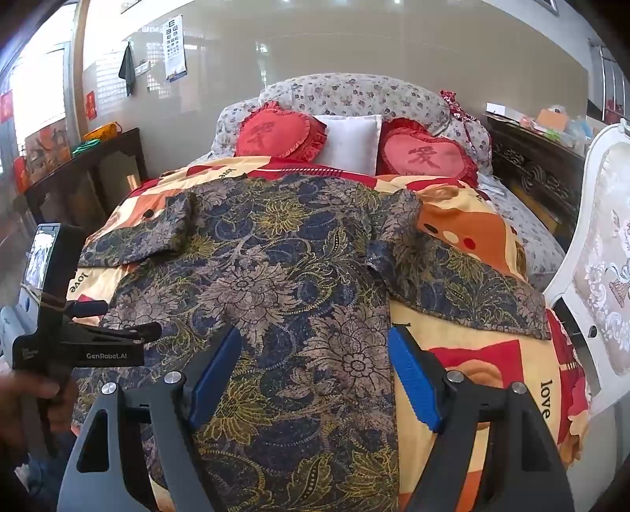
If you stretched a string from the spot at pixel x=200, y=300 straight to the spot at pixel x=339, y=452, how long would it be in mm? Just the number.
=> 262
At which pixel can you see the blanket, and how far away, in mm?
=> x=473, y=355, 262 millimetres
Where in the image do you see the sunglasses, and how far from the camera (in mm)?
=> not found
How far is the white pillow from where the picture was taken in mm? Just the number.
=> 855
